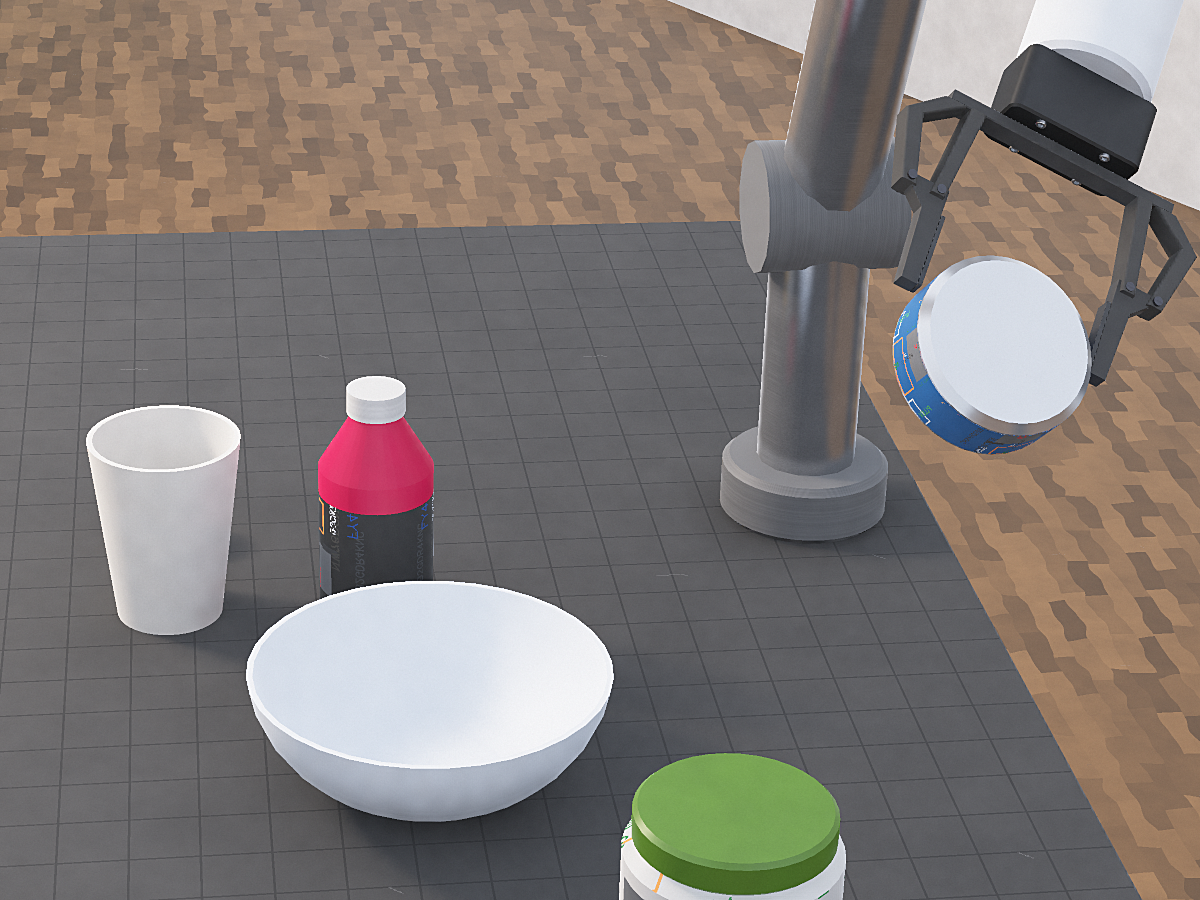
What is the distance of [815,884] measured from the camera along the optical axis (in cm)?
108.6

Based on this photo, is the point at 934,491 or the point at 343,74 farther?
the point at 343,74

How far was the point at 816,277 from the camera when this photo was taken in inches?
60.33

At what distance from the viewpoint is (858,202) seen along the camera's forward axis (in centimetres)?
150.7

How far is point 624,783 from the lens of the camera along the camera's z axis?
135.6 centimetres

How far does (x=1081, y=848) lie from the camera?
1.318 m

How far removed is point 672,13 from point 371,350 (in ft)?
10.086

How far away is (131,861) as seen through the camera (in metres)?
1.283

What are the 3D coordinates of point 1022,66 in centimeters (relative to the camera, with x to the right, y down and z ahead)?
(19.5, -17.7, 128.3)

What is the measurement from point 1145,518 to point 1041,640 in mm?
325

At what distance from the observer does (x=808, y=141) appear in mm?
1480

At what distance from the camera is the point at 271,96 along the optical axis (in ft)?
14.209

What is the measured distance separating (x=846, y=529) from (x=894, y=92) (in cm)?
26.8

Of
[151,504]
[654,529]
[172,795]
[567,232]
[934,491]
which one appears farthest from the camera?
[934,491]

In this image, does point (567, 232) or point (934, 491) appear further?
point (934, 491)

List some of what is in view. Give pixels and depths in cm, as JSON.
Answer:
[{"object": "bottle", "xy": [375, 494], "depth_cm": 141.2}, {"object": "jar", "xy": [732, 833], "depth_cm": 108.6}]

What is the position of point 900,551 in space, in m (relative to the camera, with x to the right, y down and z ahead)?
(0.171, 0.058, 1.582)

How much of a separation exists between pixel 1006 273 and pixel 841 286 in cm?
30.3
